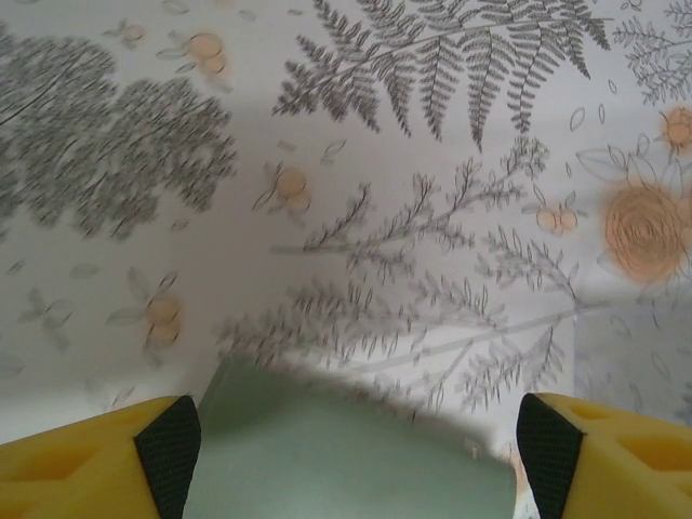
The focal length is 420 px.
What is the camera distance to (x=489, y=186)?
169 mm

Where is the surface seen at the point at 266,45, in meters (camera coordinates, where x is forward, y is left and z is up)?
(0.158, 0.031, 0.081)

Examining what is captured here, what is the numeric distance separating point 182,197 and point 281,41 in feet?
0.23

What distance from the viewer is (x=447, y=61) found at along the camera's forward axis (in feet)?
0.57

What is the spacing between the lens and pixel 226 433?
0.452ft

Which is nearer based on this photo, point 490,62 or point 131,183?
point 131,183

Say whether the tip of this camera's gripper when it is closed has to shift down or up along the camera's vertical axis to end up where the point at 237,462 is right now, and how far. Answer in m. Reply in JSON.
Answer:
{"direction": "down", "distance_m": 0.032}

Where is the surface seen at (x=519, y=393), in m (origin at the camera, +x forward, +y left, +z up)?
(0.160, -0.065, -0.051)

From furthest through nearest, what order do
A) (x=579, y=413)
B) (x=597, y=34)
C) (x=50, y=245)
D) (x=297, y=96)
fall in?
(x=597, y=34) > (x=297, y=96) > (x=50, y=245) > (x=579, y=413)

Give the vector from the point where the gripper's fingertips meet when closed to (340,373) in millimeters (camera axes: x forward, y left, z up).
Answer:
(54, 5, -5)

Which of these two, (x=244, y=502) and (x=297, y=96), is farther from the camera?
(x=297, y=96)

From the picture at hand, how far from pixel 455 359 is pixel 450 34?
13.3 cm

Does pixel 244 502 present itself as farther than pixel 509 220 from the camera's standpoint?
No

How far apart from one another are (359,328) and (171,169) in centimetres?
8.6

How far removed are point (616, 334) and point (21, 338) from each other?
8.51 inches

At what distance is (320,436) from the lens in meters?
0.14

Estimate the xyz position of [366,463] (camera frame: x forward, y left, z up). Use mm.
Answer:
(145, -6, -70)

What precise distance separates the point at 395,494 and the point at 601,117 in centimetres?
17.8

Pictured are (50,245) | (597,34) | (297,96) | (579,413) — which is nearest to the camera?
(579,413)

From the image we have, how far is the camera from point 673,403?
17.2 centimetres

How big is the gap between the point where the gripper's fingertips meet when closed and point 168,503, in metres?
0.04

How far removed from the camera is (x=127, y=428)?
0.246 feet

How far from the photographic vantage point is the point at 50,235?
135 millimetres

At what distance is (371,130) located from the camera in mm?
162

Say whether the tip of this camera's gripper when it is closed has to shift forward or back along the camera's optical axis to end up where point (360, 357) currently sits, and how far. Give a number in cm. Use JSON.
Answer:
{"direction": "forward", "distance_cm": 5.6}

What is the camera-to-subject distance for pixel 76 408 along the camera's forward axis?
130 millimetres

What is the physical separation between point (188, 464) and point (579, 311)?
15.2cm
